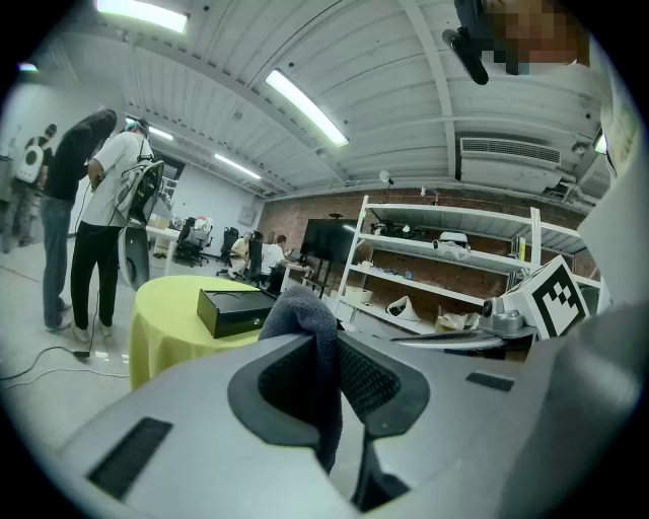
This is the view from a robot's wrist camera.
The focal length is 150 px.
Under 0.7 feet from the camera, the black box at (x=234, y=307)? Answer in JSON. -> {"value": false}
Could you check if the cloth at (x=297, y=311) is closer to the camera than 0.6 feet? Answer in JSON. -> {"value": true}
What is the Euclidean distance between the black box at (x=234, y=307) and the spot at pixel (x=310, y=220) in feet? Answer in JSON. -> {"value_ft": 9.2}
The spot at pixel (x=416, y=198) or the spot at pixel (x=207, y=155): which one is farther away from the camera? Answer in JSON. -> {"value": "spot at pixel (x=207, y=155)"}
How far back from the lens is the spot at pixel (x=225, y=193) in feet? Answer in JSON. -> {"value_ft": 15.2}
